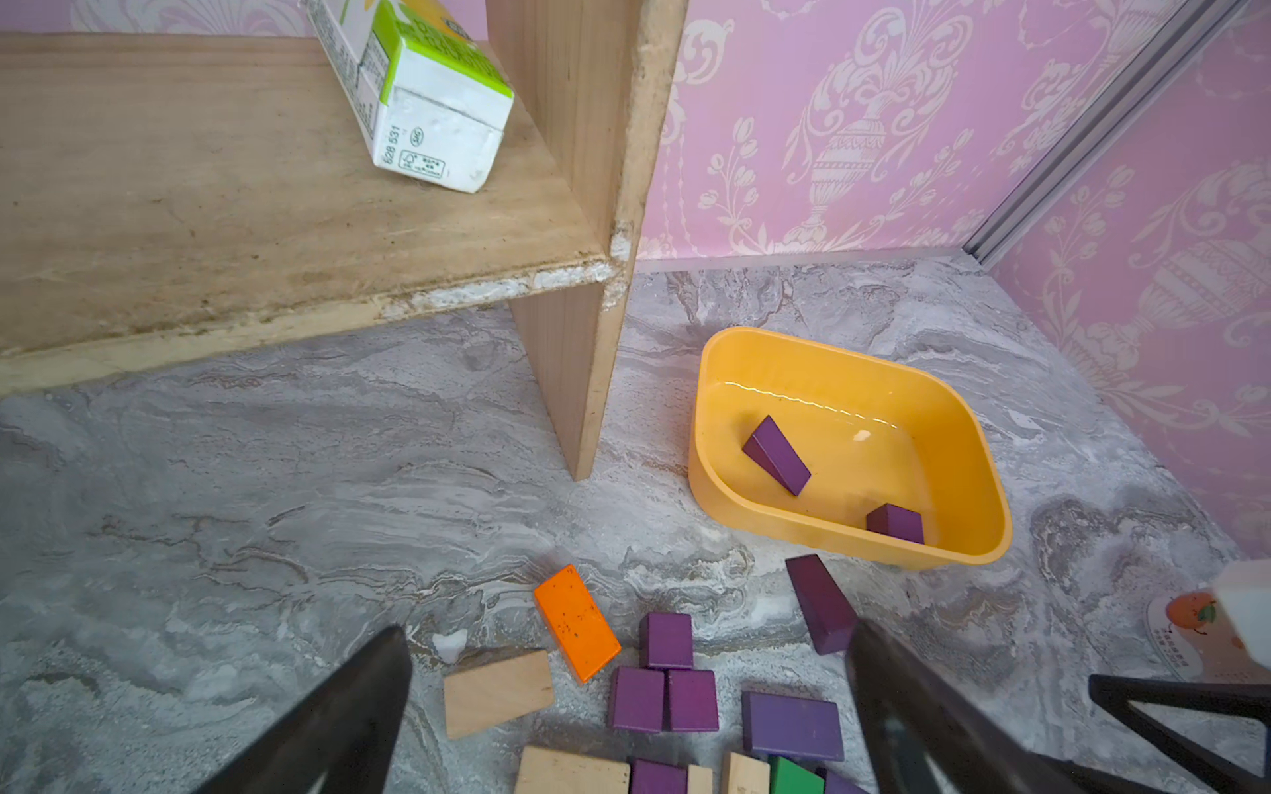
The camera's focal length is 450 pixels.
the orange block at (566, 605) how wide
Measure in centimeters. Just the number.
3.0
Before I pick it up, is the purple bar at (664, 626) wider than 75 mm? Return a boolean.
false
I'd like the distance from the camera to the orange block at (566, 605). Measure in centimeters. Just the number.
28.4
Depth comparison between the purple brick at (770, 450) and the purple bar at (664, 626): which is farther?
purple brick
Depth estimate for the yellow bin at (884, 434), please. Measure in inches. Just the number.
17.2
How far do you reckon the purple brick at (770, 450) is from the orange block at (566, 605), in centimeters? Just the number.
20.5
